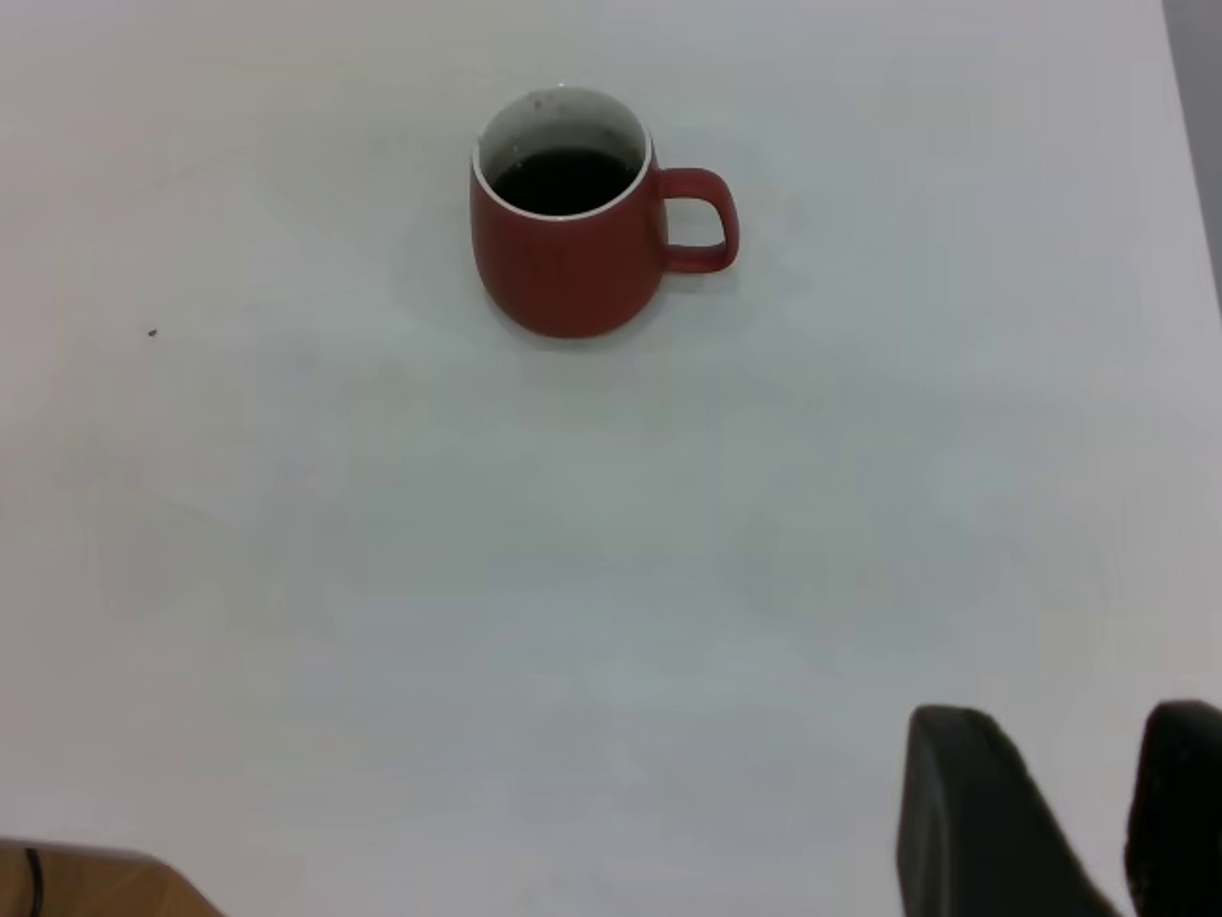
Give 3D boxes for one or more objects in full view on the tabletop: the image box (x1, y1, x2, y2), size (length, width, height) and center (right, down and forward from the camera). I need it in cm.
red mug: [470, 86, 739, 338], [11.8, 8.4, 8.8], [-0.4, -10.6, 55.9] cm

